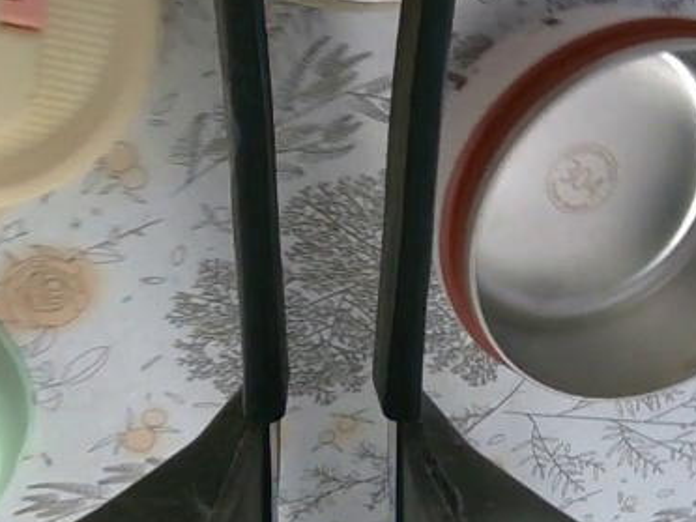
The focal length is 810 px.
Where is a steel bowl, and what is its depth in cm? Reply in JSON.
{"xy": [633, 214], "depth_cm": 27.9}
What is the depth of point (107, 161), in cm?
24.9
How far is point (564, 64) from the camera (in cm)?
21.1
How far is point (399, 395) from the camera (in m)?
0.129
